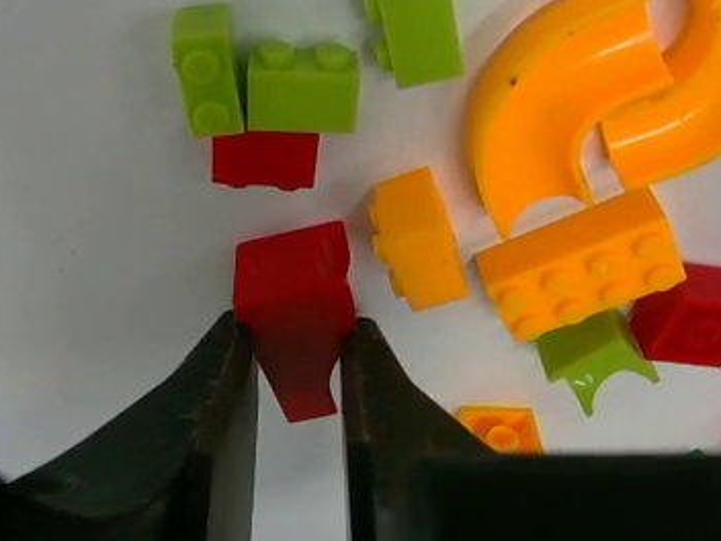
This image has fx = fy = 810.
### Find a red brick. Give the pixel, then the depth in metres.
<291, 287>, 0.13 m

